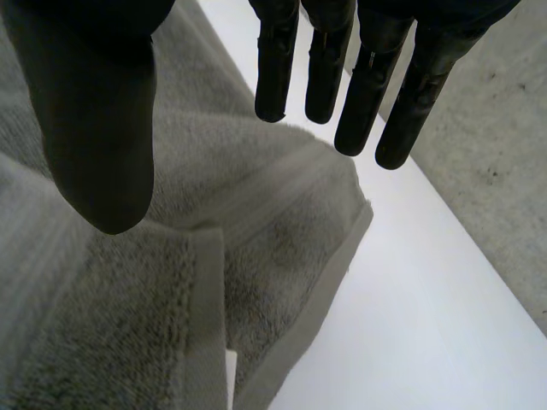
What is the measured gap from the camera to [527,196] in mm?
448

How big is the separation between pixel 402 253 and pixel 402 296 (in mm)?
54

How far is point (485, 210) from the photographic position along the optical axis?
484mm

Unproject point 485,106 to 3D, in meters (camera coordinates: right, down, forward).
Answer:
(0.303, -0.135, 0.469)

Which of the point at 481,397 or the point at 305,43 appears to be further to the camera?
the point at 305,43

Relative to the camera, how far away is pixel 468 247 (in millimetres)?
461

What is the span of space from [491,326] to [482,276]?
7.7 cm

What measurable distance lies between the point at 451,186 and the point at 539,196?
0.354 feet

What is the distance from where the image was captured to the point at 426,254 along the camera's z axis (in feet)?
1.24

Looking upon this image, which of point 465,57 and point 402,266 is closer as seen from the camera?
point 402,266

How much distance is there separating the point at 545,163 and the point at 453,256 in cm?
17.5

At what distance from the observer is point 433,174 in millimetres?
528

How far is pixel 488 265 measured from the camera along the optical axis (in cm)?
46.7

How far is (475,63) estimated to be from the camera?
472 mm

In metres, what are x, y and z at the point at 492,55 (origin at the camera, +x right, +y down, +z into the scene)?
(0.304, -0.202, 0.457)

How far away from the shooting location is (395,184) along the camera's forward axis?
436 mm

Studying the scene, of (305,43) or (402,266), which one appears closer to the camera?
(402,266)

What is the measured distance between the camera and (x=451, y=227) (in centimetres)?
46.6

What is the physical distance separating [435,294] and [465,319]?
4.6cm

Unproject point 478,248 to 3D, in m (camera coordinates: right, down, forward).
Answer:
(0.301, 0.067, 0.485)

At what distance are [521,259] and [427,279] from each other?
21.5cm
